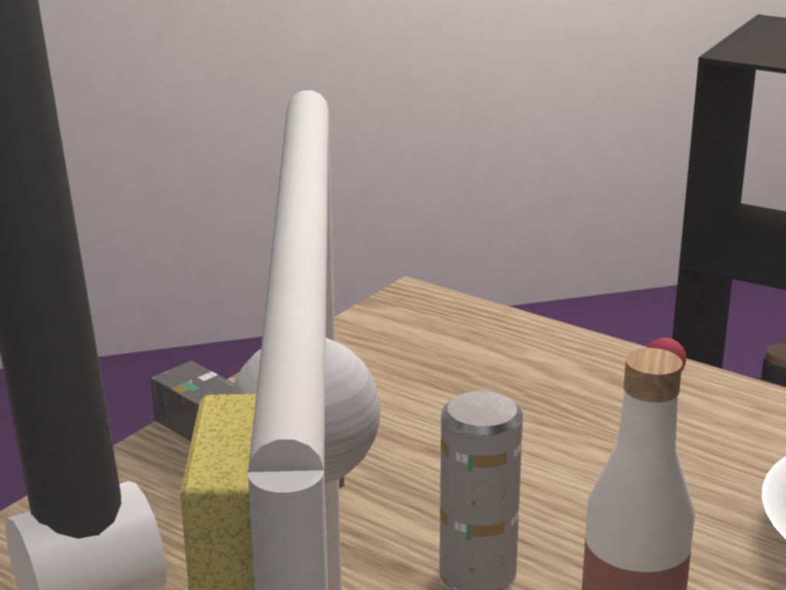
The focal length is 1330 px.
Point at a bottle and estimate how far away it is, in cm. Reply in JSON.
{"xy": [642, 488], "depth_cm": 72.4}
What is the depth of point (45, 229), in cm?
69.7
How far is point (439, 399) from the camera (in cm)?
114.1
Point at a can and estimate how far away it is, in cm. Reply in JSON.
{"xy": [480, 491], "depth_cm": 85.7}
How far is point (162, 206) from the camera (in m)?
2.997
